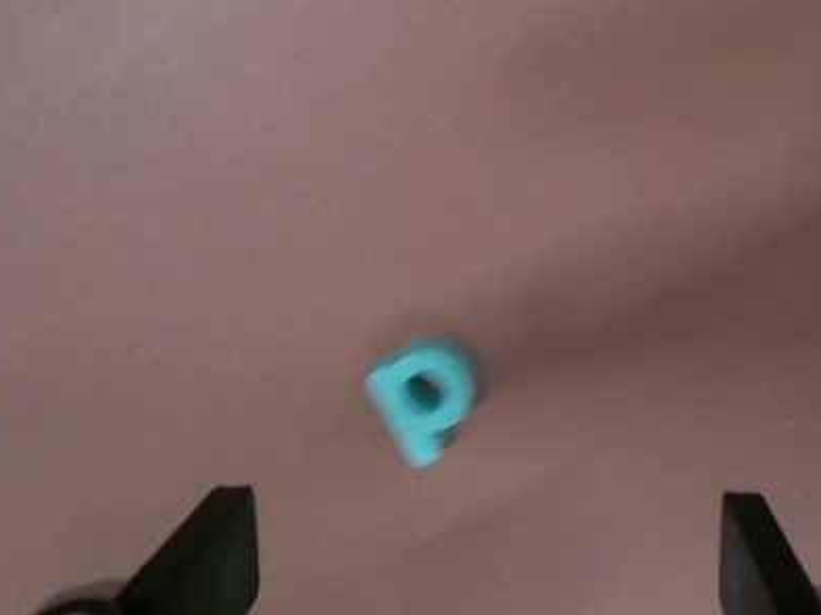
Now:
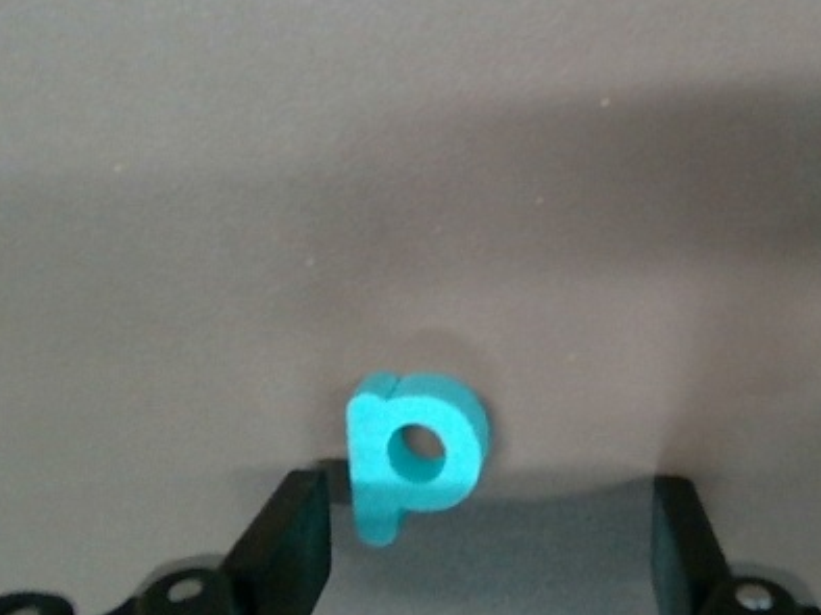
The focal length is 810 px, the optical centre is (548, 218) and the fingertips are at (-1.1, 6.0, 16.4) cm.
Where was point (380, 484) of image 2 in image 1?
[411, 421]
